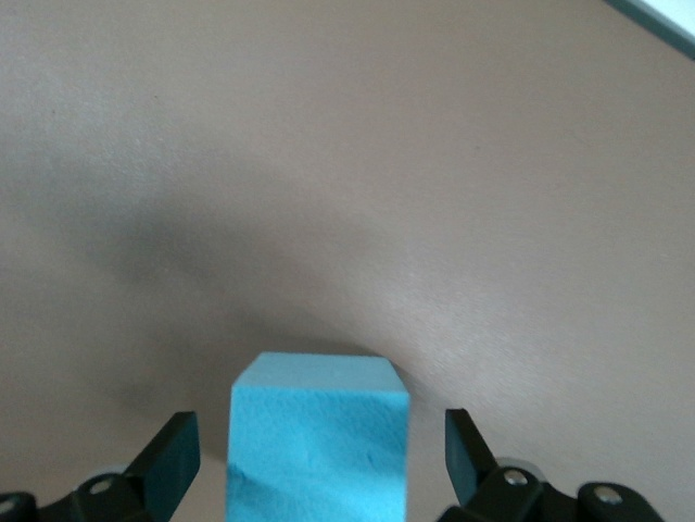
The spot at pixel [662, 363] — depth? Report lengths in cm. 20.8 centimeters
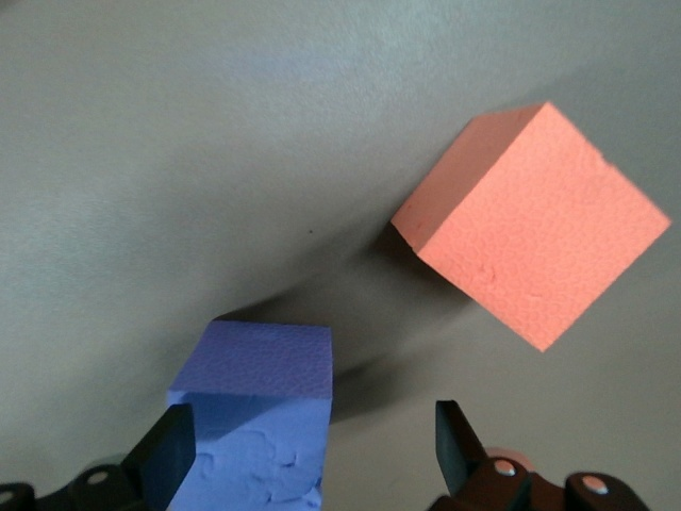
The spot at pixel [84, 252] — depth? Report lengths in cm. 18.7 centimeters
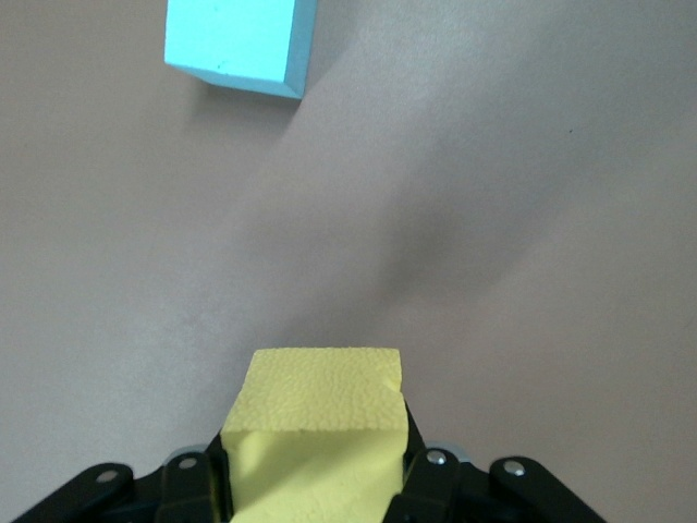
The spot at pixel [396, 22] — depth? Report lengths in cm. 24.6 centimeters
